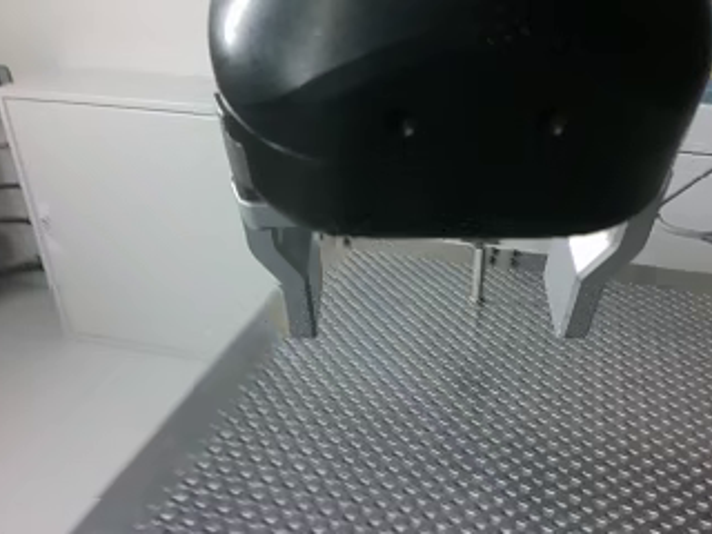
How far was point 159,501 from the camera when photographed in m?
0.552

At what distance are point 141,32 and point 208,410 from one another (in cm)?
134.5

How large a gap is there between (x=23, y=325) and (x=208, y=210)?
2.799 feet

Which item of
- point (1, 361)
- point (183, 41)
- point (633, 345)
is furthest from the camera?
point (1, 361)

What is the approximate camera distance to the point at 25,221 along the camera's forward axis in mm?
2118

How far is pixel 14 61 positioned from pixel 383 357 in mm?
1610

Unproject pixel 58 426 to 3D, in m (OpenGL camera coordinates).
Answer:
(-0.731, -0.393, -1.700)

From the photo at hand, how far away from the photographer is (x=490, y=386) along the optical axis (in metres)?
0.676

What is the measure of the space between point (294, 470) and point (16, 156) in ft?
4.845

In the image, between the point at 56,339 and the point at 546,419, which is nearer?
the point at 546,419

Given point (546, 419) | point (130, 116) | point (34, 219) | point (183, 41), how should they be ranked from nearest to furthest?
point (546, 419)
point (130, 116)
point (183, 41)
point (34, 219)

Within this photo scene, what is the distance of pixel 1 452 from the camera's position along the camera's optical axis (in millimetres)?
1623

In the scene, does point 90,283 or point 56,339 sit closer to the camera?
point 90,283

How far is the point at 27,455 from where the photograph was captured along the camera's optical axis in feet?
5.296

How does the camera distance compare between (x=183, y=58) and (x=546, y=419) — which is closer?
(x=546, y=419)

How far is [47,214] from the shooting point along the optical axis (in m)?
1.806

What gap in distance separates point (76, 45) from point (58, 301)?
691 millimetres

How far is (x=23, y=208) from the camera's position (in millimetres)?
2087

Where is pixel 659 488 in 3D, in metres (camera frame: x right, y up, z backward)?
(0.253, -0.184, -0.549)

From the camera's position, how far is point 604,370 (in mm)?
695

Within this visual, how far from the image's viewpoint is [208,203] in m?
1.632

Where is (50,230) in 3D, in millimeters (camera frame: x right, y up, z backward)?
(-802, 95, -1829)

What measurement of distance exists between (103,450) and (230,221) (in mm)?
619
